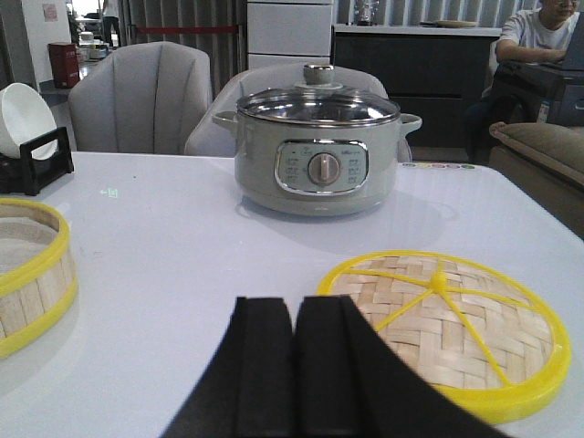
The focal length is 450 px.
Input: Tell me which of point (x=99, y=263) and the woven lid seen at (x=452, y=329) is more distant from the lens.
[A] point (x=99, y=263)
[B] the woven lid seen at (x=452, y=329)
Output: [A]
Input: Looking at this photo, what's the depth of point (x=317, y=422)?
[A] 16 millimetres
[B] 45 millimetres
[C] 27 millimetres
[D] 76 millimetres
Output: [D]
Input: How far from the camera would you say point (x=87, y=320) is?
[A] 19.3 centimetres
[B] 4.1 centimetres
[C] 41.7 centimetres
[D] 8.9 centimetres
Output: [C]
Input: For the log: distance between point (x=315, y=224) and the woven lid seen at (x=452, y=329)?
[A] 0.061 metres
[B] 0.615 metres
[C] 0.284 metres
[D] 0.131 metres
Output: [C]
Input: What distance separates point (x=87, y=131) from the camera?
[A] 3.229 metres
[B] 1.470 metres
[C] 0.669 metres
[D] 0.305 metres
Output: [B]
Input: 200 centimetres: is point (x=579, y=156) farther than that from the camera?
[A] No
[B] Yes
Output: [A]
